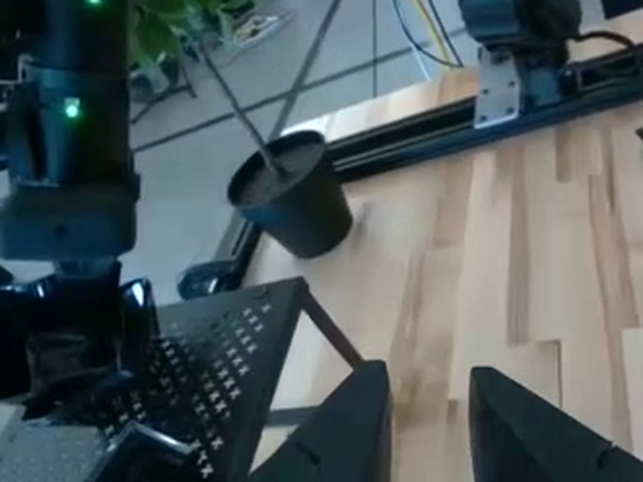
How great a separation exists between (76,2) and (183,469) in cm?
24.6

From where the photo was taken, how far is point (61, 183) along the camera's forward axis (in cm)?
35.3

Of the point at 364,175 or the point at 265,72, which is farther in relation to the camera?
the point at 265,72

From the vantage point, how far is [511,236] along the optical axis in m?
0.560

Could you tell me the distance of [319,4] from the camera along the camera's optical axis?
4098 millimetres

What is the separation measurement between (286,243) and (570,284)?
12.12 inches

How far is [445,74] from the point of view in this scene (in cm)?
83.3

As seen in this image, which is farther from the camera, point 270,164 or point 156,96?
point 156,96

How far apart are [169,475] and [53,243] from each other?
0.136 meters

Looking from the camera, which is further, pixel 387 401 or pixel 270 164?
pixel 270 164

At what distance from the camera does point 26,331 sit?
0.389 meters

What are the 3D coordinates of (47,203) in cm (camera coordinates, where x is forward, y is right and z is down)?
(32.0, -13.3, -1.8)

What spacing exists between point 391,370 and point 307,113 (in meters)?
2.586

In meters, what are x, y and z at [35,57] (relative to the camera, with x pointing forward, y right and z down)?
(0.340, -0.145, -0.093)

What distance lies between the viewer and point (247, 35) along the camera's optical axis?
14.062 feet

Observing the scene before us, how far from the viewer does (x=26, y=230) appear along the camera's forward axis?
1.010ft

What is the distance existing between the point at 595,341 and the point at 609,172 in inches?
7.37

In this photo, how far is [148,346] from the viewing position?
1.368 feet

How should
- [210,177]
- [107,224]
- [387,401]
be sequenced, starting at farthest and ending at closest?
[210,177]
[107,224]
[387,401]

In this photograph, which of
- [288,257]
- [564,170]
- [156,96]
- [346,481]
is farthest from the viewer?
[156,96]

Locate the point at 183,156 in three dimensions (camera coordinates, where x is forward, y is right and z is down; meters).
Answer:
(3.454, -0.721, -0.443)

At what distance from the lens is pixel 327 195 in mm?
653

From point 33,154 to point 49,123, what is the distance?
0.019 meters
